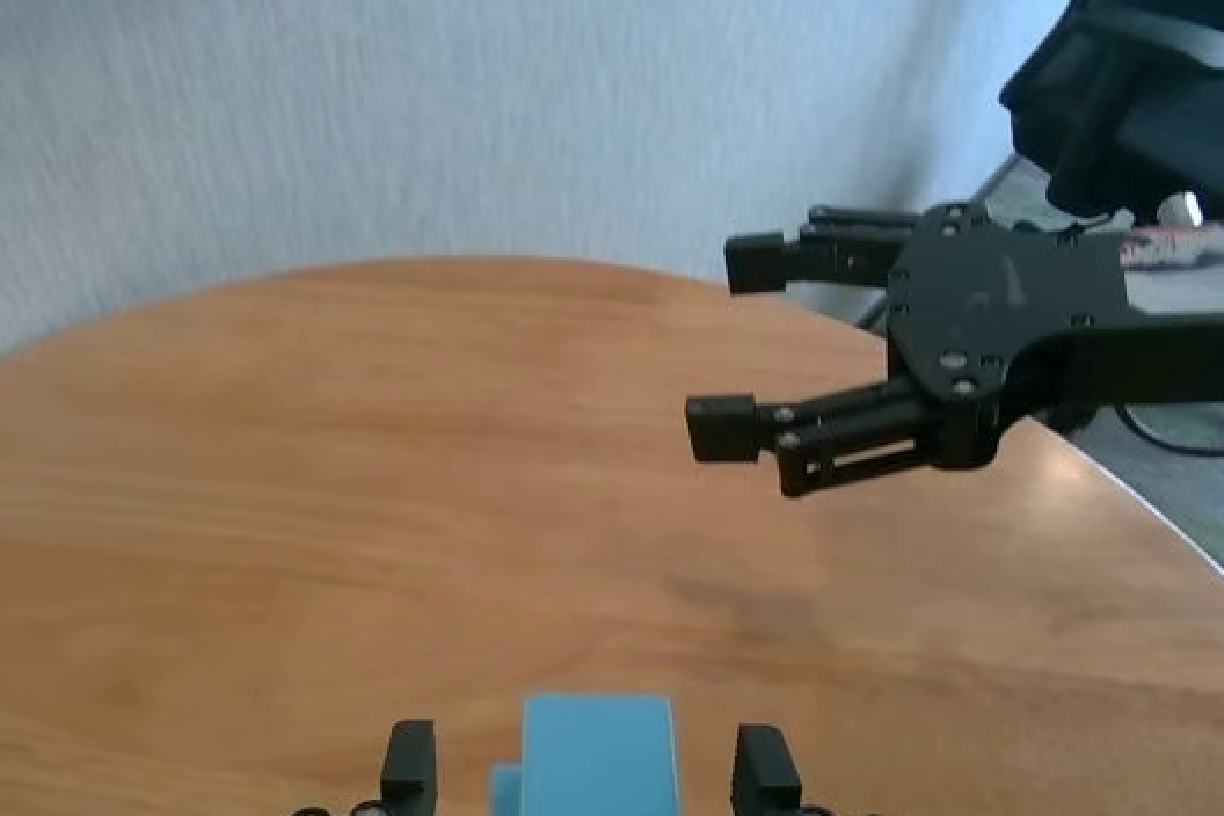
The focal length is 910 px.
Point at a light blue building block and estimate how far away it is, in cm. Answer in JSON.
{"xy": [599, 782], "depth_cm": 16.5}
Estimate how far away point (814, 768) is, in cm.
27.4
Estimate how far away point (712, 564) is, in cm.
33.1
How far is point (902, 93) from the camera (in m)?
1.298
